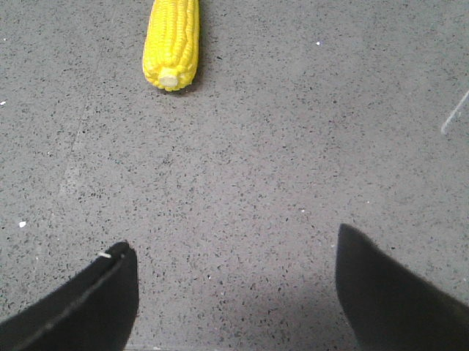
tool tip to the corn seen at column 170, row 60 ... 0.241 m
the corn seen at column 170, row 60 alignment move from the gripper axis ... 0.059 m to the left, 0.047 m up
